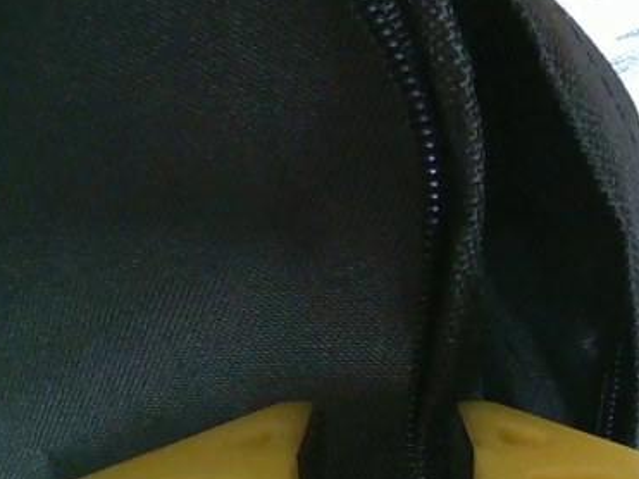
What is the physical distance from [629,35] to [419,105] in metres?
0.148

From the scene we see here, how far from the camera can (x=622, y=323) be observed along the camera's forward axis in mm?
83

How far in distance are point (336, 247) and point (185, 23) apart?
3.8cm

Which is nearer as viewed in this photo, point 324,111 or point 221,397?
point 324,111

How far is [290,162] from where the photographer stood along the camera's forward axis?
0.095 meters

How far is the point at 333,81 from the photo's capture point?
0.088 metres

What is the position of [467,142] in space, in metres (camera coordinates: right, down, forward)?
(0.016, -0.011, 0.071)

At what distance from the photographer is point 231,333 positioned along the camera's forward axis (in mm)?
108

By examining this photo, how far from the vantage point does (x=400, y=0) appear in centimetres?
6.7

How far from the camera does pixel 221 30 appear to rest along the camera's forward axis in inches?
3.64

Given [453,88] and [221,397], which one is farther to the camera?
[221,397]

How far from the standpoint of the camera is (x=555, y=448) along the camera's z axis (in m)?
0.075

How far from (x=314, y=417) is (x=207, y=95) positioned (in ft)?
0.155

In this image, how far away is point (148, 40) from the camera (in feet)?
0.318

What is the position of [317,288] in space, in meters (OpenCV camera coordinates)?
(0.000, 0.007, 0.099)

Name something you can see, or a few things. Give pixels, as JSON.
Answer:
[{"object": "bag", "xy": [124, 116]}]

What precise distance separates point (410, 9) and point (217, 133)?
41mm
